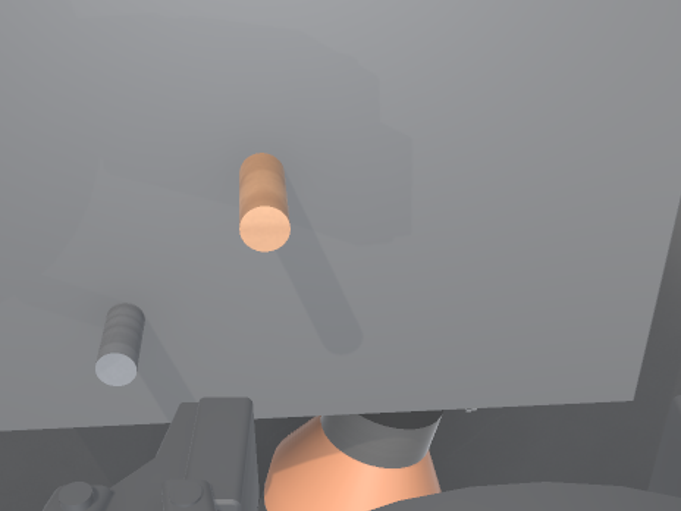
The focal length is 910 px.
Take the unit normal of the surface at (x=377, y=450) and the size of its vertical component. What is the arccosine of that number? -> 10°
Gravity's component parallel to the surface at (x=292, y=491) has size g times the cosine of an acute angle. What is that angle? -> 25°
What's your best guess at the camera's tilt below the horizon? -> 61°
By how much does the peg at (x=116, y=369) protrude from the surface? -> 0.02 m
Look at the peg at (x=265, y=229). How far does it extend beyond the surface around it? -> 0.02 m
